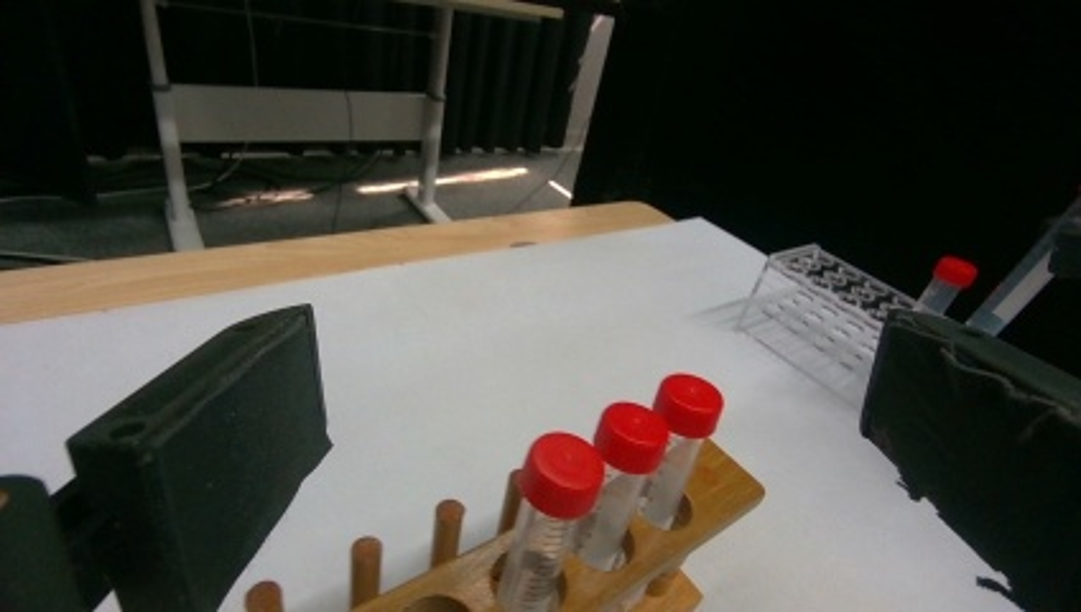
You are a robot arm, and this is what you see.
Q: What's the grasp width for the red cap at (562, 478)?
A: 20mm wide.
